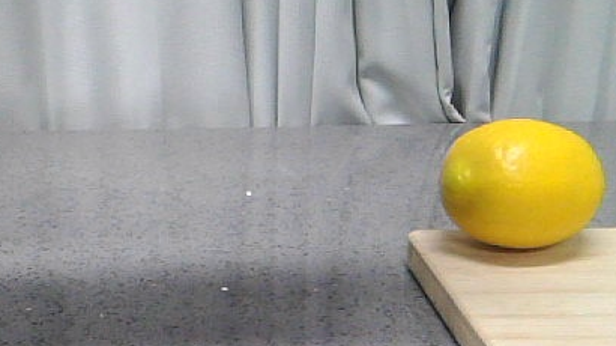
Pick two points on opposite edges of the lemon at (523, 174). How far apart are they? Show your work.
Physical span ≈ 6.3 cm
Edge pixels: (523, 119), (523, 248)
Span in the image = 248 - 119 = 129 px
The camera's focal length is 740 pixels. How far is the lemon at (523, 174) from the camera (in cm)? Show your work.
Distance from the camera = focal length × physical span / span in the image = 740 × 6.3 / 129 = 36.1 cm
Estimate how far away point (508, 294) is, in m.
0.334
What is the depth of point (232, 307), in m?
0.365
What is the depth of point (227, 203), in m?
0.510
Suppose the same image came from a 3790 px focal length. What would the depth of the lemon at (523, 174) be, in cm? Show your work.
Distance from the camera = focal length × physical span / span in the image = 3790 × 6.3 / 129 = 185.1 cm
